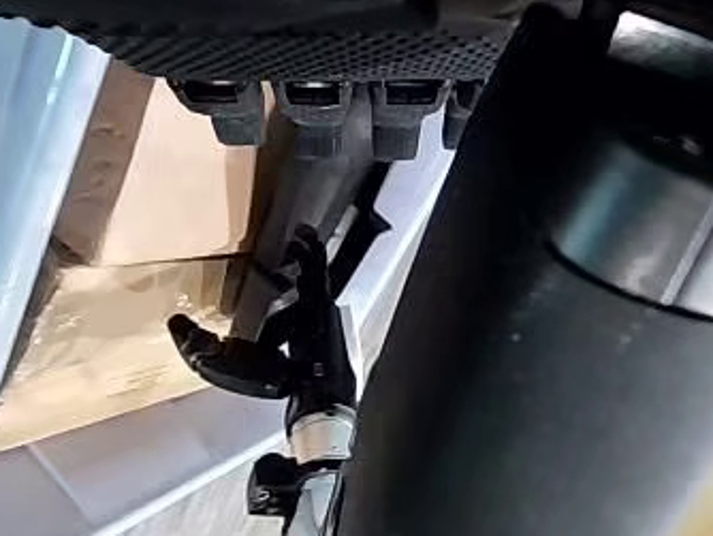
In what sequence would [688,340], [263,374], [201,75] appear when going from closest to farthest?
[688,340] < [201,75] < [263,374]

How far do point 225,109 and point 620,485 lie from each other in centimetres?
10.2

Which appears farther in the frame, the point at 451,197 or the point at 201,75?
the point at 201,75

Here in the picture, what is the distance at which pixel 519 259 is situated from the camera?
0.060m

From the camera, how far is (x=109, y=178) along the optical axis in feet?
1.288

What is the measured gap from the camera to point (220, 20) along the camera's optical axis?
0.062 metres

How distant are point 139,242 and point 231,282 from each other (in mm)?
118

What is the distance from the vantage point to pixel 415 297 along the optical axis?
73 mm

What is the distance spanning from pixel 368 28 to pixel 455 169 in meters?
0.017

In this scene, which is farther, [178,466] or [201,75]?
[178,466]

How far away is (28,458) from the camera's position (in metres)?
0.512

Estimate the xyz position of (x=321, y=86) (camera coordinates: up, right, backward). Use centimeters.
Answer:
(3.6, -0.7, -12.6)

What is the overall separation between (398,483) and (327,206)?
39.7 centimetres

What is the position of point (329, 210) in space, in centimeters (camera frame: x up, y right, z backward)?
(4.1, -2.0, -47.4)

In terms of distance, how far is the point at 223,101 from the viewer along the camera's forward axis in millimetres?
132

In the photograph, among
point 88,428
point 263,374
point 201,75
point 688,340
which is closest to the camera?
point 688,340

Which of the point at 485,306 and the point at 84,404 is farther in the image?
the point at 84,404

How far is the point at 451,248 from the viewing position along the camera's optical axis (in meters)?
0.066

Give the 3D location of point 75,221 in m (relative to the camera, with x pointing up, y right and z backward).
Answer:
(0.029, -0.173, -0.406)

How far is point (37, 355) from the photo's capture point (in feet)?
1.486

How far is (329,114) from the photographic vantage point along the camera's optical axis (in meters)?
0.145

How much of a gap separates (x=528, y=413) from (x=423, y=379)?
1.2 cm

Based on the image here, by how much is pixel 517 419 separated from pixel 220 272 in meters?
0.494
